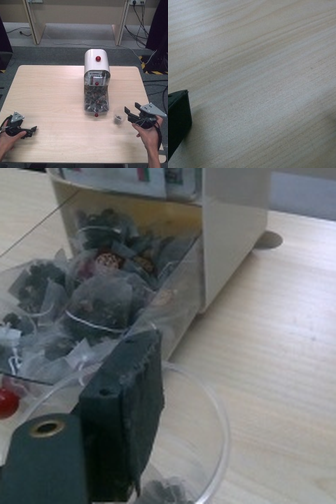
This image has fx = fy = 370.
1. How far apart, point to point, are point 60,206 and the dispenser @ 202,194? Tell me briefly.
Around 12.2cm, point to point.
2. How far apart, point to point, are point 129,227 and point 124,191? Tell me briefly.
Around 4.7cm, point to point.
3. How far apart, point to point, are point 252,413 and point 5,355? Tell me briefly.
Around 15.6cm, point to point.
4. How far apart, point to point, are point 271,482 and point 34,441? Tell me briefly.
Around 16.7cm, point to point.
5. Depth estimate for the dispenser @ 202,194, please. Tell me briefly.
I'd estimate 22.9cm.
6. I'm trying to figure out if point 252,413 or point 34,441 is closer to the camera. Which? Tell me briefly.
point 34,441
